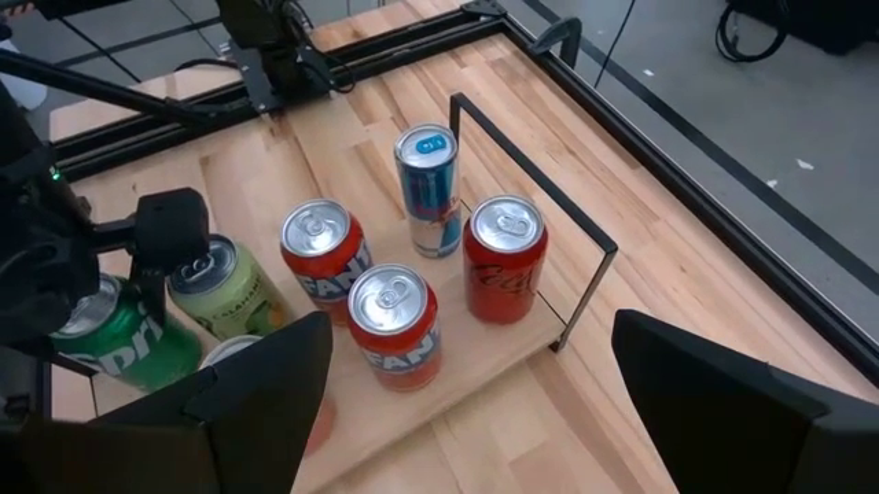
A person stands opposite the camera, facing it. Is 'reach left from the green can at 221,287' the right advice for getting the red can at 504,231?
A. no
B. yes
B
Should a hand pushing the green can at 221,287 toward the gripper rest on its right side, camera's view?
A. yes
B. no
B
